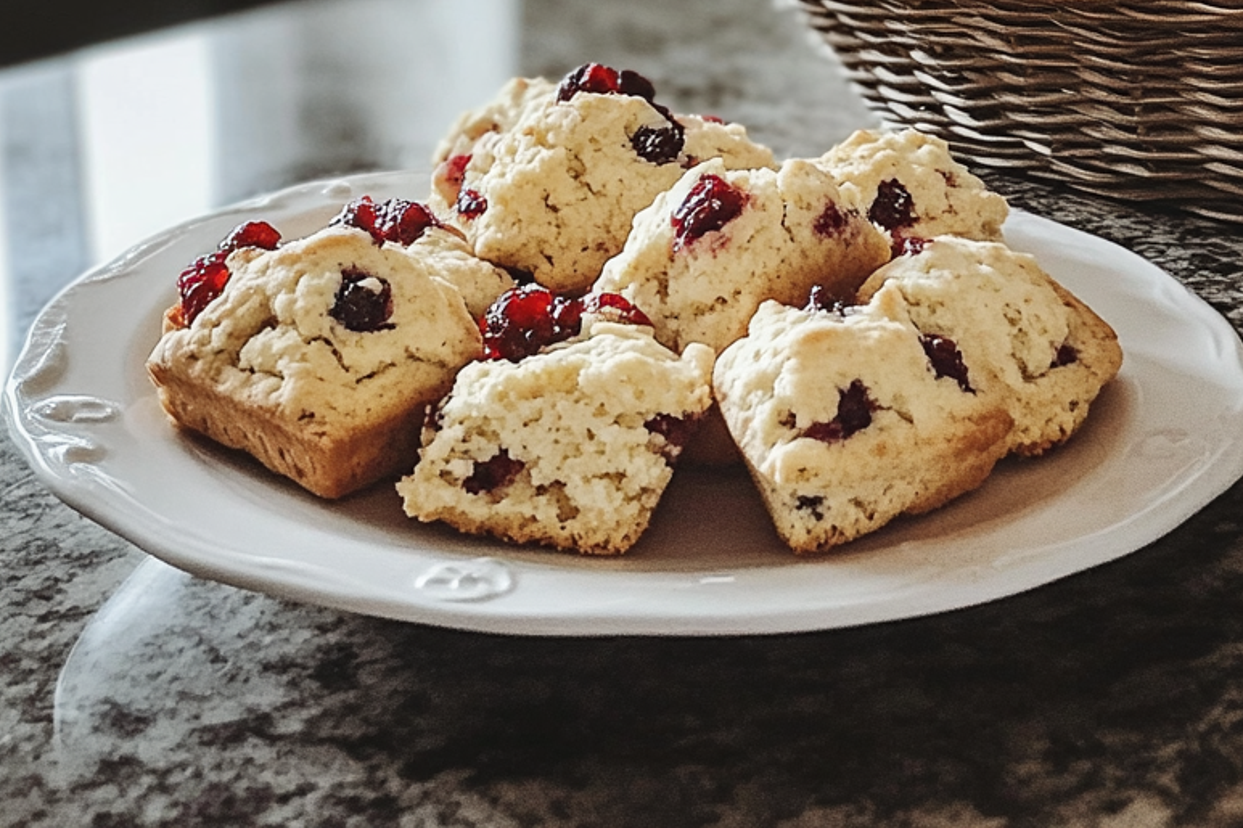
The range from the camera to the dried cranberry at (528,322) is 63.7 cm.
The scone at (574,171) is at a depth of 68.8 cm.
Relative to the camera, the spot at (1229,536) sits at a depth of 63.2 cm.
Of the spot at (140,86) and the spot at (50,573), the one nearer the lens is the spot at (50,573).
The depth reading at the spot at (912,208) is 68.3 cm.
